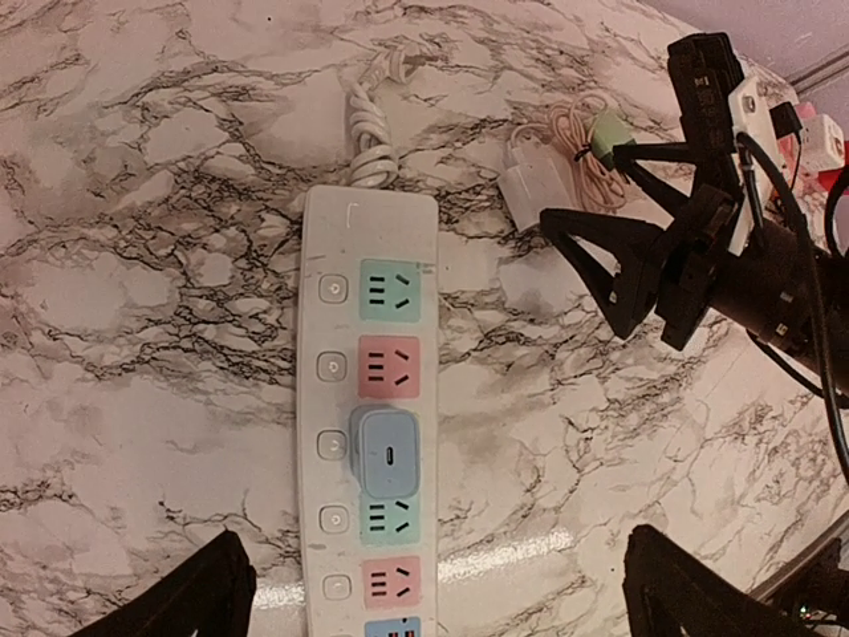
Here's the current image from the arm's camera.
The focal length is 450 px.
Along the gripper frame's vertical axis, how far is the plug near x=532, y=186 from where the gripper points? up: 54 millimeters
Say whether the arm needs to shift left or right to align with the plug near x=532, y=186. right
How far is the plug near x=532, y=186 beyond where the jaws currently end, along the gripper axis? ~238 millimeters
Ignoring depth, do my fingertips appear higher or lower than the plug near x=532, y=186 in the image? lower
